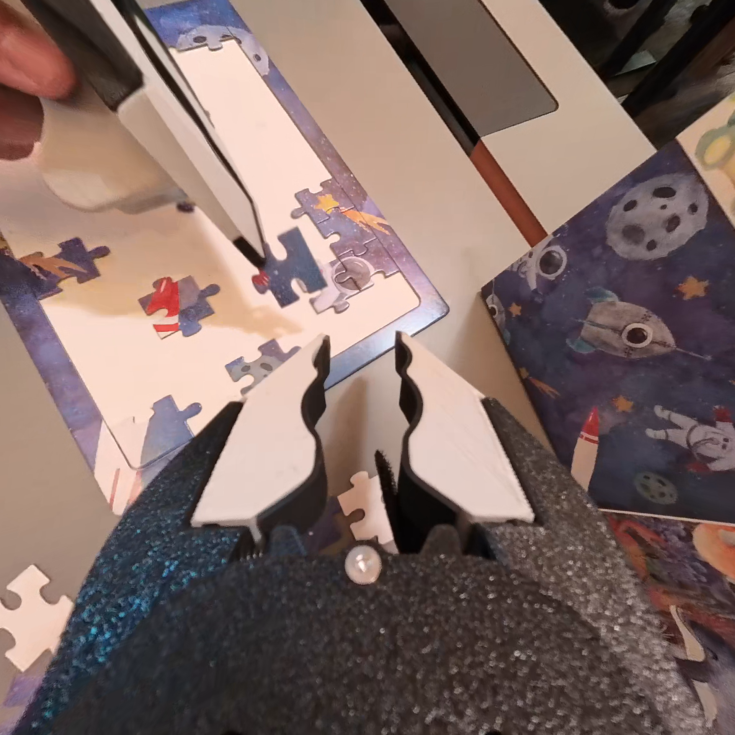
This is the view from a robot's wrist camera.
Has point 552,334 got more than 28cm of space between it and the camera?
Nope

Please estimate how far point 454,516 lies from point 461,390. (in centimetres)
4.2cm

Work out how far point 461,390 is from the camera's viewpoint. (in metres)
0.097m

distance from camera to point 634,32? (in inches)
50.2in

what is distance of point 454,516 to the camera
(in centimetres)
6.4cm

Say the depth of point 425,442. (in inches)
3.1in

